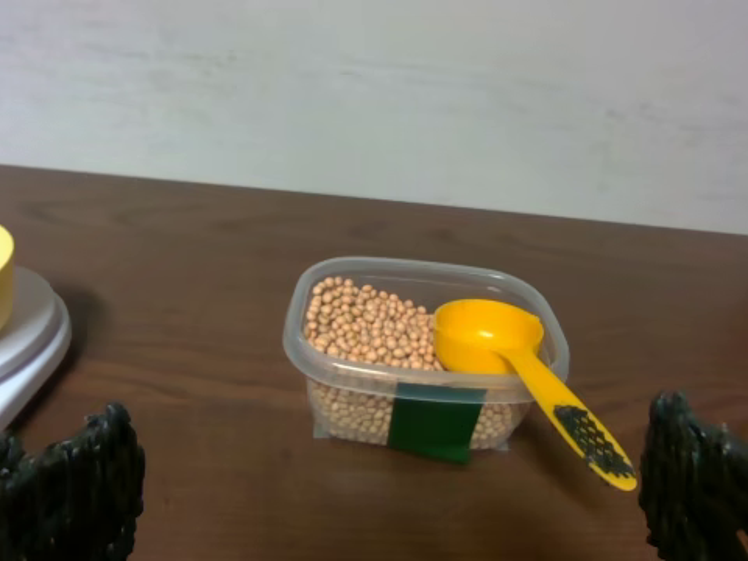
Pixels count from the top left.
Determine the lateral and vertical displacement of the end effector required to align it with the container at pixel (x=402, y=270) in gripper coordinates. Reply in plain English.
To line the gripper up with the container at pixel (x=402, y=270) in its own frame, it should move 1.3 cm to the right and 6.8 cm down.
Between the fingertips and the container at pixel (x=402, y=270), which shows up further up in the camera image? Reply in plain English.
The container at pixel (x=402, y=270) is further up in the camera image.
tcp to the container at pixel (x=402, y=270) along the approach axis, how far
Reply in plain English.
In the gripper's forward direction, the gap from the tips to the container at pixel (x=402, y=270) measures 24.5 cm.
